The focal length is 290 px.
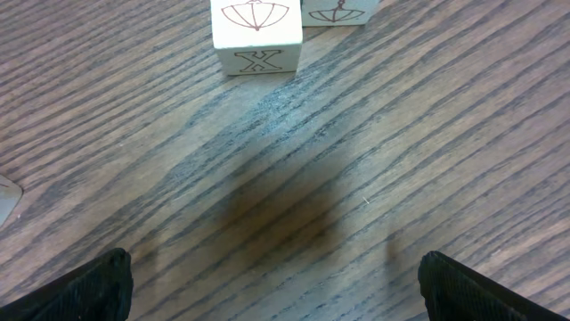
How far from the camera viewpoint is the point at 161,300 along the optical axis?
119mm

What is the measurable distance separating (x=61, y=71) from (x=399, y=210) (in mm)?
156

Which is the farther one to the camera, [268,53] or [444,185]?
[444,185]

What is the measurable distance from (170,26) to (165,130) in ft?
0.148

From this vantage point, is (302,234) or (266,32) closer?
(266,32)

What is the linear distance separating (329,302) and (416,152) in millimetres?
74

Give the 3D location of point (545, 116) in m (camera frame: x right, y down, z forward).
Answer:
(0.116, -0.019, 0.127)

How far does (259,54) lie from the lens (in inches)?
4.00

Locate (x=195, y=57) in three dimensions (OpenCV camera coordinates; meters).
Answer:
(-0.037, -0.043, 0.123)

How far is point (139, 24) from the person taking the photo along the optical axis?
0.123m

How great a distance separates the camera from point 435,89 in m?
0.126

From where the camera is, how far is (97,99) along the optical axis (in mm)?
121

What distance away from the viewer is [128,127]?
0.121 meters

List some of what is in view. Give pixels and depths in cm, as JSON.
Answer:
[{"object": "white block", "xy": [256, 36], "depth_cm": 9.4}]

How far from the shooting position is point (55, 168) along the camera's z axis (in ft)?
0.393

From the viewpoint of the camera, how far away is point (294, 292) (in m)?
0.121

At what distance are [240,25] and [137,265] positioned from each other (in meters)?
0.102

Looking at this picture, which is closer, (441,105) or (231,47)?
(231,47)
